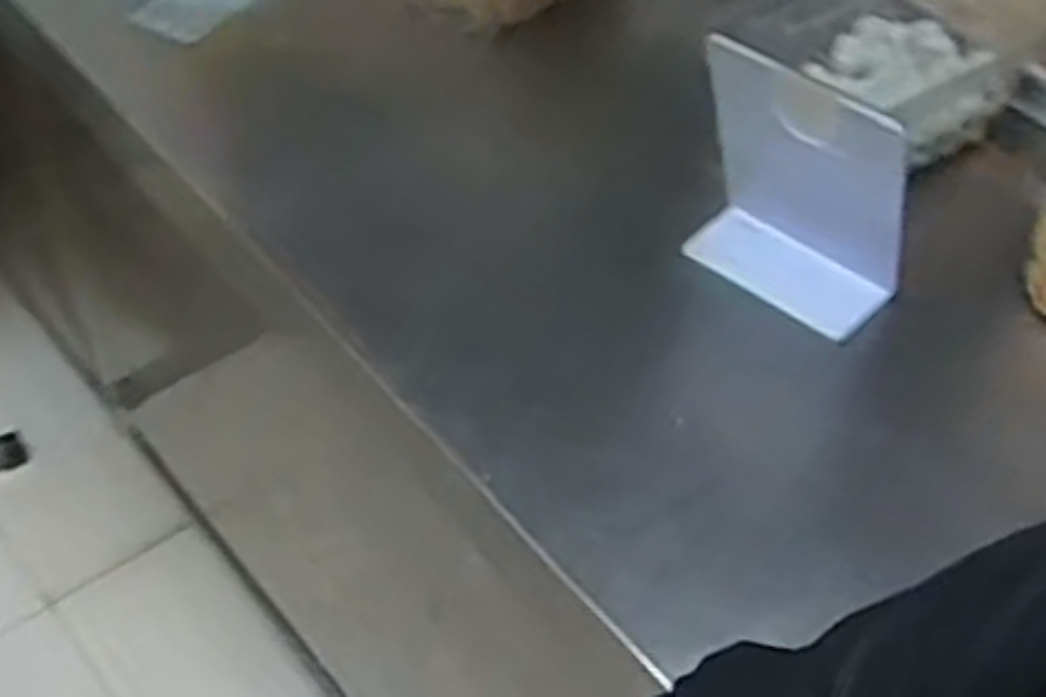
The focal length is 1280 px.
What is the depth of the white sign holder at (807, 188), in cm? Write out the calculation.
Edges: (712, 35), (844, 339)
Physical size ≈ 18.1 cm
Apparent size = sqrt((844 - 712)^2 + (339 - 35)^2) = 331 px
Distance from the camera = focal length * physical size / apparent size = 1280 * 18.1 / 331 = 70.0 cm
